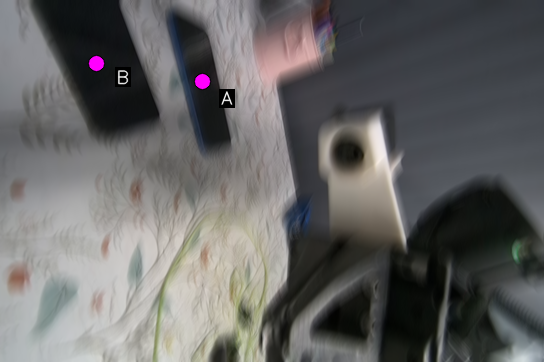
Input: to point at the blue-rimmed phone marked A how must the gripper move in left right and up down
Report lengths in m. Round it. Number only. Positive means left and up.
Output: [0.05, 0.09]
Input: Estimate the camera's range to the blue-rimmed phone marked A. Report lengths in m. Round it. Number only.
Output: 0.30
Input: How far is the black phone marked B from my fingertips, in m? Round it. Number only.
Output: 0.22
